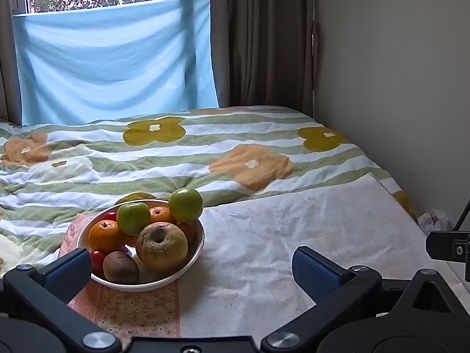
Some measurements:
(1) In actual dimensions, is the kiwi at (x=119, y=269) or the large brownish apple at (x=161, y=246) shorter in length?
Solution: the kiwi
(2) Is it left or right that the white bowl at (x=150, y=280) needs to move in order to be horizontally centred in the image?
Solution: right
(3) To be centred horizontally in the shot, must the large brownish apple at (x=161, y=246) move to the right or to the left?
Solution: right
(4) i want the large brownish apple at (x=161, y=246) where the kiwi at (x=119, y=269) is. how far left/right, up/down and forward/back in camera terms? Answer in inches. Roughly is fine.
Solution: 2 in left, 1 in down and 0 in back
